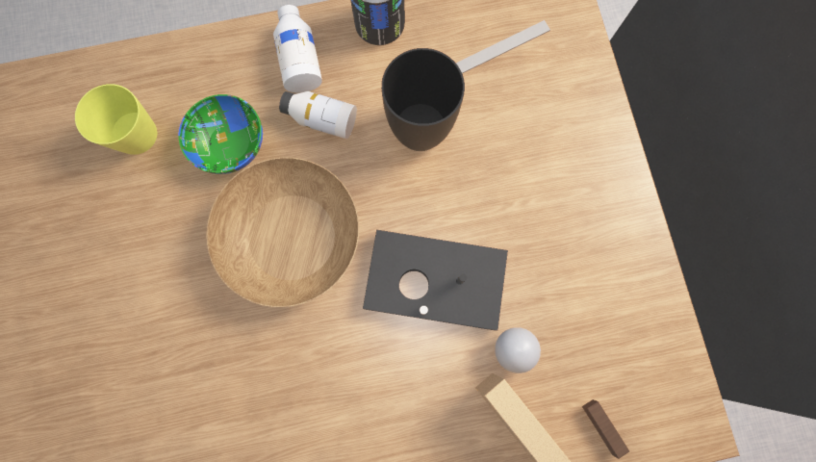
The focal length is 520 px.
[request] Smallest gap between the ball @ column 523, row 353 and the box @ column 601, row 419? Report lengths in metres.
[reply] 0.084
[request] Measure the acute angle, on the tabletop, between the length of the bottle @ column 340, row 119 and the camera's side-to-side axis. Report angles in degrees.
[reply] 18
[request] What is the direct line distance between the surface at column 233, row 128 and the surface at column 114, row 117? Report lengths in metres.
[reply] 0.164
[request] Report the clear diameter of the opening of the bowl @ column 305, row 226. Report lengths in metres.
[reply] 0.190
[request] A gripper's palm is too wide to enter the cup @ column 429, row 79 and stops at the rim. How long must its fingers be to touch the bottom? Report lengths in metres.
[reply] 0.125
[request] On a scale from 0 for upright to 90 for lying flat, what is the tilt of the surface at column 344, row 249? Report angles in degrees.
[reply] 43
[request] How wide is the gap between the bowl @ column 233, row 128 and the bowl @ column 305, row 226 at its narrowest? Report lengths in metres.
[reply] 0.019
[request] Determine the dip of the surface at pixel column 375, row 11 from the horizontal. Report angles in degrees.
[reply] 90
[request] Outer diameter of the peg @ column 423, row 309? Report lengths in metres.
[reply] 0.010
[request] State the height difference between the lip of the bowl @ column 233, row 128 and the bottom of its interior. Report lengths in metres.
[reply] 0.037
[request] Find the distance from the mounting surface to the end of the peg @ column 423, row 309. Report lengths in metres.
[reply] 0.020
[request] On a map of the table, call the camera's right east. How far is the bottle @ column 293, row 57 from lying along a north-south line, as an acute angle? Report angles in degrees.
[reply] 13
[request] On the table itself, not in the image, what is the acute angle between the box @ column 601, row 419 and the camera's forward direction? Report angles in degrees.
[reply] 31
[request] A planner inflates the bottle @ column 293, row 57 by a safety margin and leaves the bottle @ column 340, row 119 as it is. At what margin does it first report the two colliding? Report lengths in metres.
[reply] 0.007
